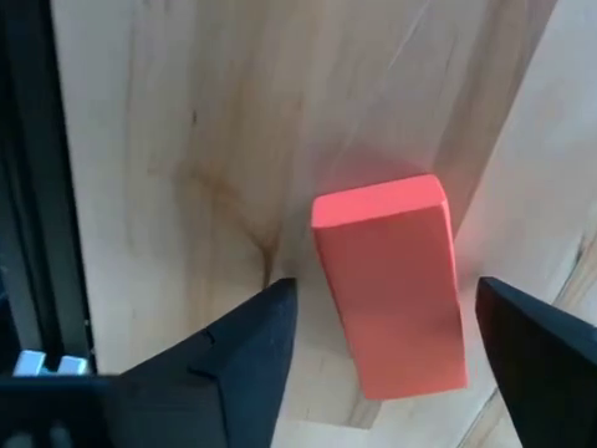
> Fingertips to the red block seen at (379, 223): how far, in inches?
1.2 inches
